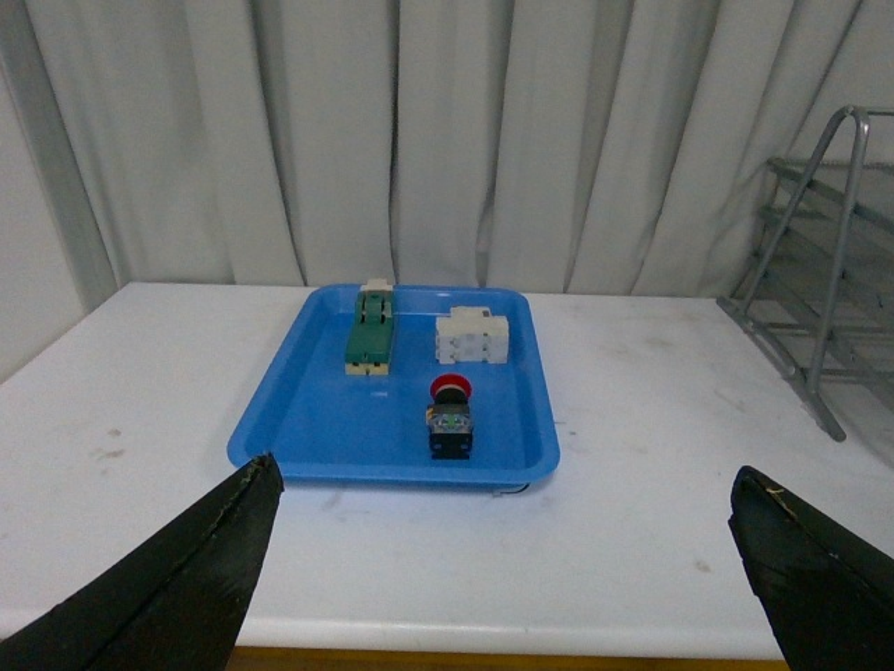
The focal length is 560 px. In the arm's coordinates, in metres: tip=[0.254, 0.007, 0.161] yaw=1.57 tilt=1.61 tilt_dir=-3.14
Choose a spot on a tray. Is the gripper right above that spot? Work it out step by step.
Tray: pixel (314, 421)
Spot straight below the gripper: below the image
Gap right in the image ~ -0.123 m
Gap up in the image ~ 0.337 m
Image right, in the arm's axes = (cos(yaw), sin(yaw)) = (cos(1.57), sin(1.57)) = (0.001, 1.000)
Image up, in the arm's axes = (-sin(yaw), cos(yaw)) = (-1.000, 0.001)
Move = gap right * image right + gap up * image up = -0.123 * (0.001, 1.000) + 0.337 * (-1.000, 0.001) = (-0.337, -0.123) m
Goal = tip + move = (0.254, 0.007) + (-0.337, -0.123) = (-0.083, -0.116) m
Length of the move = sqrt((-0.337)**2 + (-0.123)**2) = 0.359 m
Lined up (within 0.02 m)? 0.359 >= 0.02, so no
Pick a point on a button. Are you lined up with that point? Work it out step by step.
Button: pixel (450, 414)
Spot straight below the gripper: below the image
Gap right in the image ~ -0.001 m
Gap up in the image ~ 0.310 m
Image right, in the arm's axes = (cos(yaw), sin(yaw)) = (cos(1.57), sin(1.57)) = (0.001, 1.000)
Image up, in the arm's axes = (-sin(yaw), cos(yaw)) = (-1.000, 0.001)
Move = gap right * image right + gap up * image up = -0.001 * (0.001, 1.000) + 0.310 * (-1.000, 0.001) = (-0.310, -0.001) m
Goal = tip + move = (0.254, 0.007) + (-0.310, -0.001) = (-0.056, 0.006) m
Length of the move = sqrt((-0.310)**2 + (-0.001)**2) = 0.310 m
Lined up (within 0.02 m)? 0.310 >= 0.02, so no
